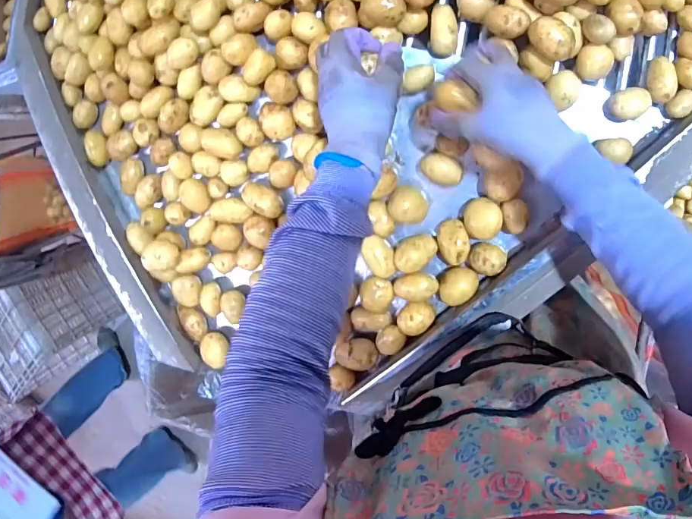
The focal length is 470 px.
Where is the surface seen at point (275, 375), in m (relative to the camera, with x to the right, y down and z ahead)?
(-0.053, 0.085, 0.336)

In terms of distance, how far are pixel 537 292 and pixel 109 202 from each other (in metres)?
0.587

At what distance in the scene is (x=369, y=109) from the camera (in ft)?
1.268

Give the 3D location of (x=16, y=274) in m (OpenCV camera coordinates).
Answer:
(-0.849, 0.018, 0.977)

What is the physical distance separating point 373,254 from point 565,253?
223mm

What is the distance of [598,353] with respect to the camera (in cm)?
43.6

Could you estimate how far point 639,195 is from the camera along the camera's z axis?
13.16 inches

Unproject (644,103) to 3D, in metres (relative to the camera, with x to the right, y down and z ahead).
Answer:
(0.327, -0.183, 0.421)

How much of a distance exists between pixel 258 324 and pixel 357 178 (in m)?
0.146

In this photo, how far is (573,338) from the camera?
1.490ft

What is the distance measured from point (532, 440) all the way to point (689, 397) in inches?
5.20

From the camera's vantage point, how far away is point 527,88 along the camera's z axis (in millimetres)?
384

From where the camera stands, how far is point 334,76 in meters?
0.390

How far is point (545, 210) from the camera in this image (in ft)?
1.670

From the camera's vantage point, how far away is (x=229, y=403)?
1.067 feet

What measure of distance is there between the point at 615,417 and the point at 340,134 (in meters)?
0.308

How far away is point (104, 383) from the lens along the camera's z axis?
66.60 inches
